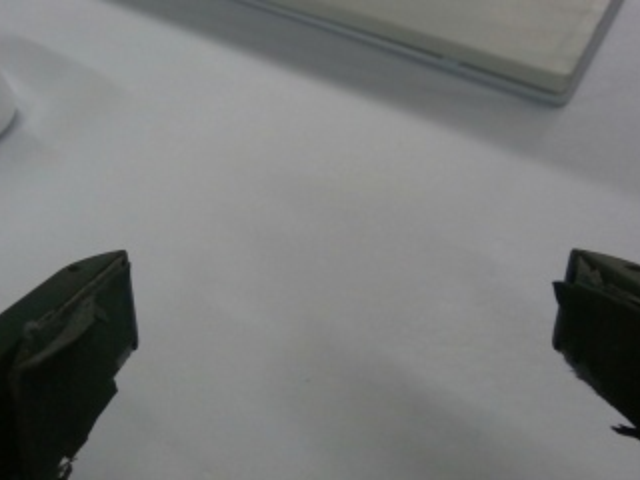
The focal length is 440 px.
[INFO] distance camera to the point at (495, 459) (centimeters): 12.3
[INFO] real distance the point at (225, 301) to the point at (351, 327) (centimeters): 4.5
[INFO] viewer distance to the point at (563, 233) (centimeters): 16.9
